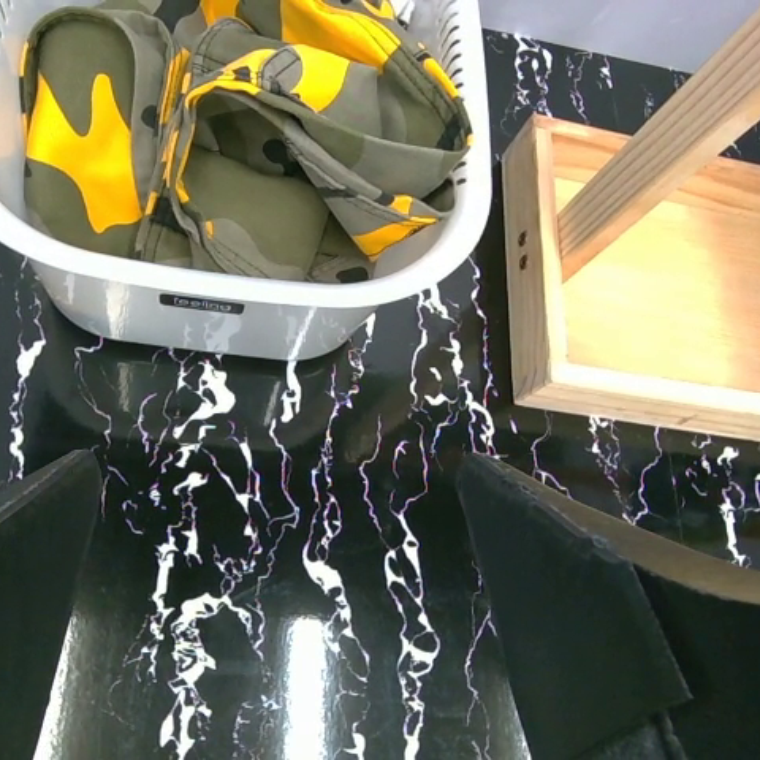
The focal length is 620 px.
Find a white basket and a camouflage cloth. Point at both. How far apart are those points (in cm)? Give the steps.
White basket: at (122, 300), depth ≈ 33.7 cm
Camouflage cloth: at (255, 138), depth ≈ 33.6 cm
Gap across the image ≈ 11.4 cm
Depth gap = 33.7 - 33.6 = 0.1 cm
Total distance = √(gap across the image² + depth gap²) = √(11.4² + 0.1²) = 11.4 cm
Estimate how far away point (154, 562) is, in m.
0.38
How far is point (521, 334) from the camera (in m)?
0.46
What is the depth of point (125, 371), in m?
0.42
